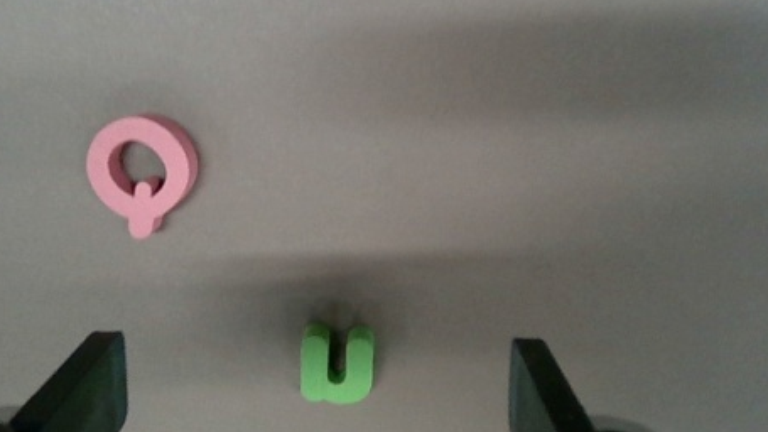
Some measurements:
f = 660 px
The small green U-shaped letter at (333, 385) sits 5 centimetres from the gripper's fingertips.
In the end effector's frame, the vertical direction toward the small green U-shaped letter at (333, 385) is down.
